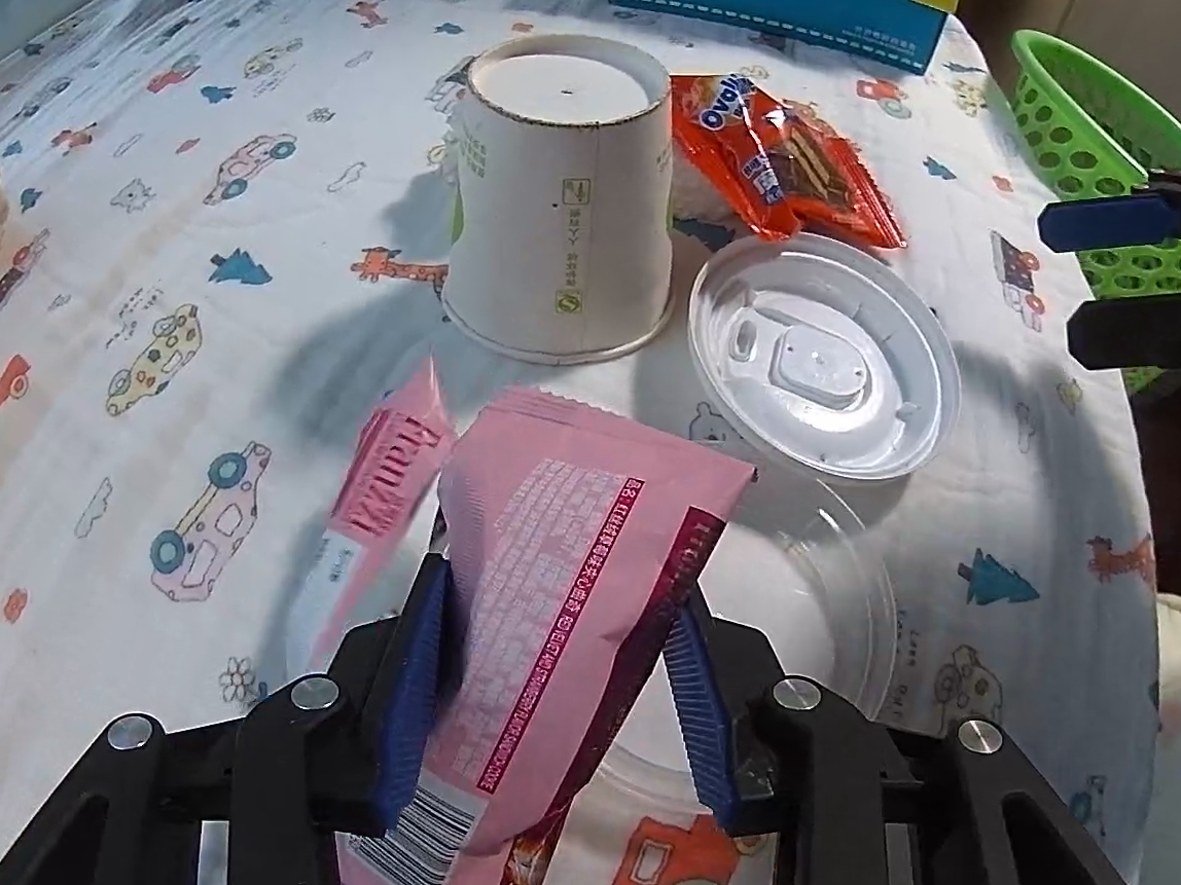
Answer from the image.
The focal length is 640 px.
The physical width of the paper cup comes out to 0.06 meters.
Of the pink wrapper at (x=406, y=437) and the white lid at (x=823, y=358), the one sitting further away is the white lid.
